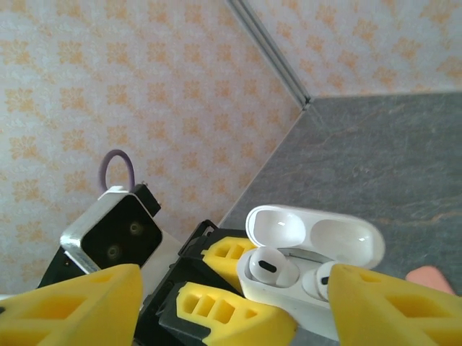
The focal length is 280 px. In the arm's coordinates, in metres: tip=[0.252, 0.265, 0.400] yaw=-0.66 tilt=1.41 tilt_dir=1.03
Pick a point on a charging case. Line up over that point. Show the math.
Charging case: pixel (315, 237)
Where the gripper would land: (303, 325)
Gap right in the image ≈ 0.019 m
Gap up in the image ≈ 0.028 m
Image right, in the arm's axes = (cos(yaw), sin(yaw)) = (cos(-0.66), sin(-0.66)) = (0.790, -0.613)
Image up, in the arm's axes = (-sin(yaw), cos(yaw)) = (0.613, 0.790)
Move = gap right × image right + gap up × image up = 0.019 × (0.790, -0.613) + 0.028 × (0.613, 0.790) = (0.032, 0.010) m
Goal = tip + move = (0.252, 0.265) + (0.032, 0.010) = (0.284, 0.275) m
Distance to move = √(0.032² + 0.010²) = 0.034 m
Lined up to begin with (within 0.02 m)? 0.034 ≥ 0.02, so no
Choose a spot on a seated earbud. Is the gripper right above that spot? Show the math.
Seated earbud: pixel (270, 267)
Where the gripper would land: (303, 325)
Gap right in the image ≈ 0.000 m
Gap up in the image ≈ 0.016 m
Image right, in the arm's axes = (cos(yaw), sin(yaw)) = (cos(-0.66), sin(-0.66)) = (0.790, -0.613)
Image up, in the arm's axes = (-sin(yaw), cos(yaw)) = (0.613, 0.790)
Move = gap right × image right + gap up × image up = 0.000 × (0.790, -0.613) + 0.016 × (0.613, 0.790) = (0.010, 0.013) m
Goal = tip + move = (0.252, 0.265) + (0.010, 0.013) = (0.262, 0.278) m
Distance to move = √(0.010² + 0.013²) = 0.016 m
Lined up (within 0.02 m)? 0.016 < 0.02, so yes
